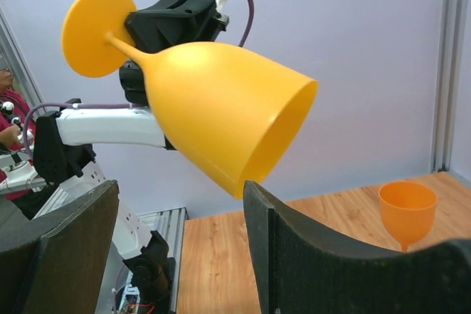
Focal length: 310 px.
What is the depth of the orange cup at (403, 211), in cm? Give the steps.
Real size ≈ 9.7 cm
Endpoints: (385, 226), (431, 190)
Size in pixels = √((431 − 385)² + (226 − 190)²) = 58 px
Distance = focal length × real size / size in pixels = 310 × 9.7 / 58 = 51.8 cm
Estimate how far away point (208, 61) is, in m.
0.178
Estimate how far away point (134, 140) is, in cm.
46.3
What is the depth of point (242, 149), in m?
0.150
